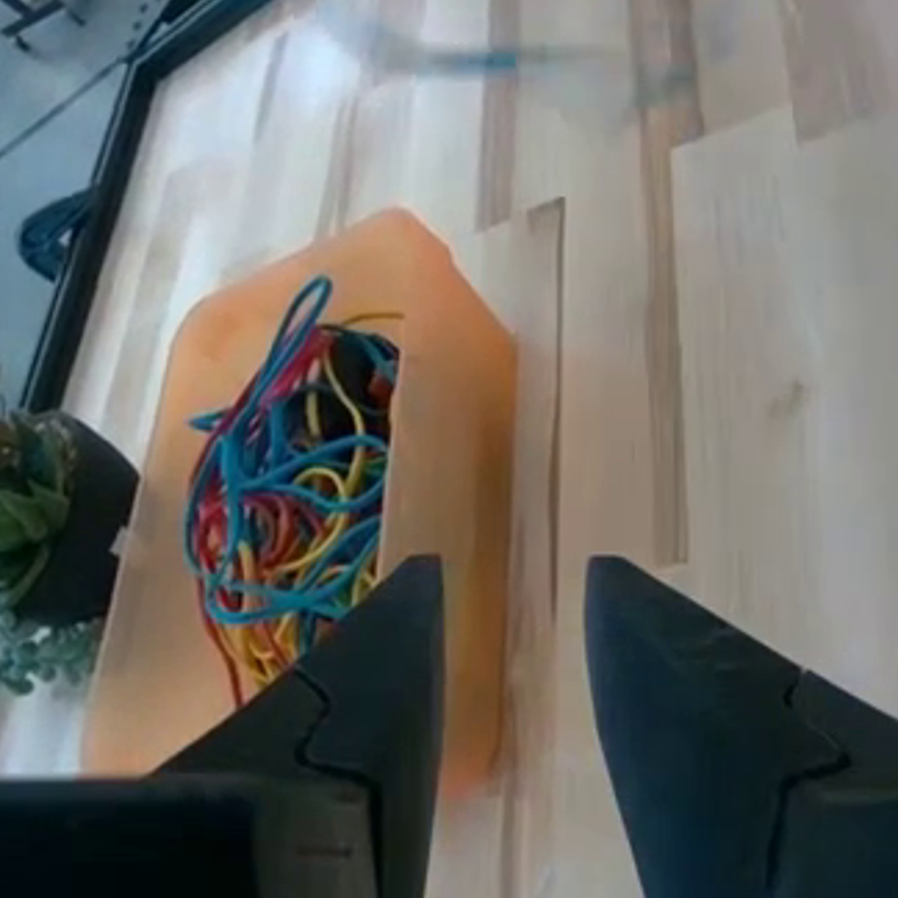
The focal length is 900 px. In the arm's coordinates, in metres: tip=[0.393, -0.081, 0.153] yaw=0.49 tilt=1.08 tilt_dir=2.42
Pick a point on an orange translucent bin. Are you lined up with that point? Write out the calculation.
Orange translucent bin: at (159, 702)
Where the gripper would land if lowered vertically: (829, 820)
Offset right in the image ≈ -0.205 m
Offset up in the image ≈ 0.058 m
Image right, in the arm's axes = (cos(yaw), sin(yaw)) = (cos(0.49), sin(0.49)) = (0.882, 0.471)
Image up, in the arm's axes = (-sin(yaw), cos(yaw)) = (-0.471, 0.882)
Move = offset right × image right + offset up × image up = -0.205 × (0.882, 0.471) + 0.058 × (-0.471, 0.882) = (-0.208, -0.045) m
Target = tip + move = (0.393, -0.081) + (-0.208, -0.045) = (0.185, -0.126) m
Length of the move = √((-0.208)² + (-0.045)²) = 0.213 m
Lined up (within 0.02 m)? 0.213 ≥ 0.02, so no
